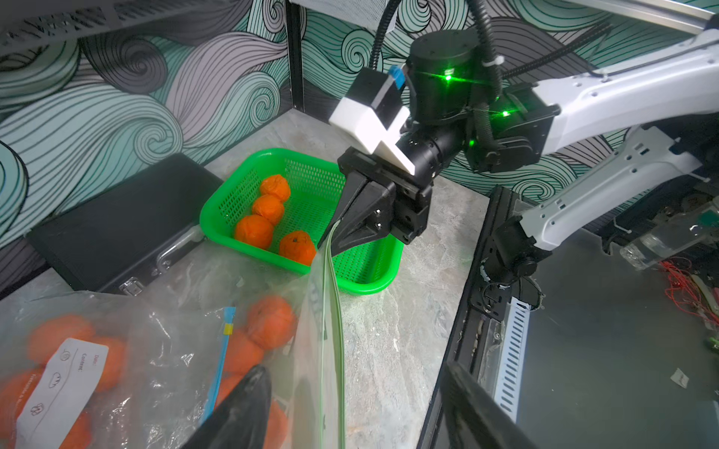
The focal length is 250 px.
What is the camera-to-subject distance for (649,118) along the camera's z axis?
260 millimetres

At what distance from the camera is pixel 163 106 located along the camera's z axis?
1.799 feet

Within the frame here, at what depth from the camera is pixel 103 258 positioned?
1.378ft

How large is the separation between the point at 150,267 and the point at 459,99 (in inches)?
21.20

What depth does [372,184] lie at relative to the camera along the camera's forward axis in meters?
0.231

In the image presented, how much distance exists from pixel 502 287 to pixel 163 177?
75.1 centimetres

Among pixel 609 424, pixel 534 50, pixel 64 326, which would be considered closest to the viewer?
pixel 64 326

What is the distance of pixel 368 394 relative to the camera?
406 millimetres

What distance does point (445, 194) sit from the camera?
2.271 feet

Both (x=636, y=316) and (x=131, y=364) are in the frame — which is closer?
(x=131, y=364)

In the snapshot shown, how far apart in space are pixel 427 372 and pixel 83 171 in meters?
0.726

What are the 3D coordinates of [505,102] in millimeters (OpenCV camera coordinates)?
(148, -116, 249)

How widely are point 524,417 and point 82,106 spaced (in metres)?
0.902

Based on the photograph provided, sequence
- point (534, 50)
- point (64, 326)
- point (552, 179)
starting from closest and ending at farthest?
point (64, 326), point (534, 50), point (552, 179)

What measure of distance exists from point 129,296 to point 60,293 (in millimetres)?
120

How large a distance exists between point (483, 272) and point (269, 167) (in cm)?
52.6

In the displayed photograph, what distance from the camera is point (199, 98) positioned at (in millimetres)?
610

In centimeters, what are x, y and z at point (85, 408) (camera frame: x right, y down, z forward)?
(-32.4, 20.2, 30.0)

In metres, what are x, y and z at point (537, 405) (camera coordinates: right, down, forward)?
(0.305, 0.280, 0.422)

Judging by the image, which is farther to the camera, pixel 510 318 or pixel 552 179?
pixel 552 179

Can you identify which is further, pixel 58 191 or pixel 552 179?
pixel 552 179

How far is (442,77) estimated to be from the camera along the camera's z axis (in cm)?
21.6

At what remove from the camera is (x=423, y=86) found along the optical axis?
0.743 feet
